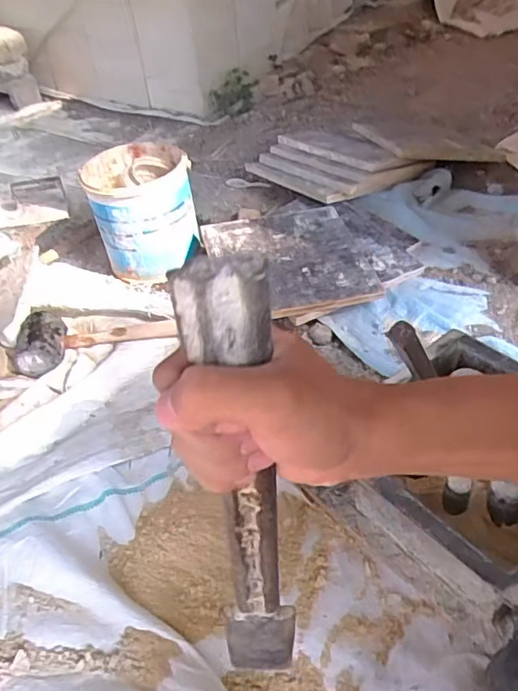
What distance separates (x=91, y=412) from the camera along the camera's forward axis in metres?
0.776

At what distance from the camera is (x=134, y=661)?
54.2 centimetres

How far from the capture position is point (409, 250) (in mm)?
975

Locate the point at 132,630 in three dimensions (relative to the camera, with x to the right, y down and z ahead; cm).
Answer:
(-12.8, 28.8, 55.9)

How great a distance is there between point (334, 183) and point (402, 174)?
6.33 inches

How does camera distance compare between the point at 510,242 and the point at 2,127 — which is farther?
the point at 2,127

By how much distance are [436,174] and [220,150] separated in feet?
1.605

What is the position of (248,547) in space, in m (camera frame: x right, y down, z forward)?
(-0.006, 0.122, 0.331)

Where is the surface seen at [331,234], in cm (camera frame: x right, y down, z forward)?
(12.4, -19.0, 94.1)

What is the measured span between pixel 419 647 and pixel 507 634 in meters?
0.084

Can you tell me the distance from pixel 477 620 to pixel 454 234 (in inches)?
27.49

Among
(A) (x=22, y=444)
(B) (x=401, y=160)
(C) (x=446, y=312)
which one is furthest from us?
(B) (x=401, y=160)

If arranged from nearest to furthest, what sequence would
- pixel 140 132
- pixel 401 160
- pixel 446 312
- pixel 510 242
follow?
pixel 446 312 → pixel 510 242 → pixel 401 160 → pixel 140 132

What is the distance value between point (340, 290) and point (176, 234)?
0.303 meters

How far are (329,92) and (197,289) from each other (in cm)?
146.7

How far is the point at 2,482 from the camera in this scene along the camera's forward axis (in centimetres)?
69.9

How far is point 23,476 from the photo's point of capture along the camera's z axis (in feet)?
2.287

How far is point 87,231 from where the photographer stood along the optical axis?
1.100 metres

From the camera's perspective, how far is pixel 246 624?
409 mm

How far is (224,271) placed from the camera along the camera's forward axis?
19.9 centimetres

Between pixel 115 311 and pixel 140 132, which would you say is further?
pixel 140 132

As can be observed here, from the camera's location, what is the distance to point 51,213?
3.748ft

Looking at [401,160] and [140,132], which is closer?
[401,160]
